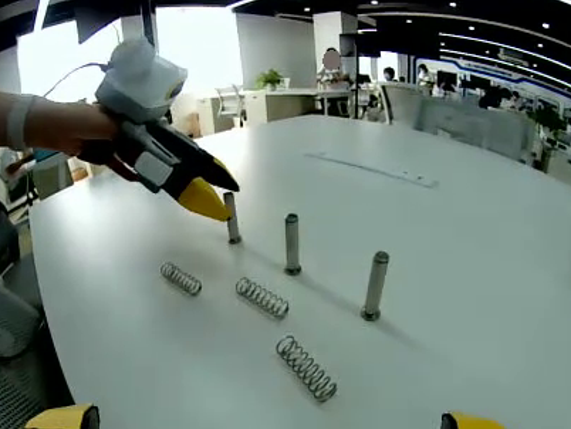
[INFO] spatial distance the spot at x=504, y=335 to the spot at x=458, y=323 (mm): 49
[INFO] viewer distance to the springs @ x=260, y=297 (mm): 244
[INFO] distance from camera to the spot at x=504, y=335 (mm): 194
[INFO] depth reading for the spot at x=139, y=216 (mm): 423
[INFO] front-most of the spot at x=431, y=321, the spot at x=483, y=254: spot at x=431, y=321
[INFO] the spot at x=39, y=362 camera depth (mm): 181
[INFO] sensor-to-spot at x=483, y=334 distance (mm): 199
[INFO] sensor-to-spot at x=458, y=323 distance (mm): 213
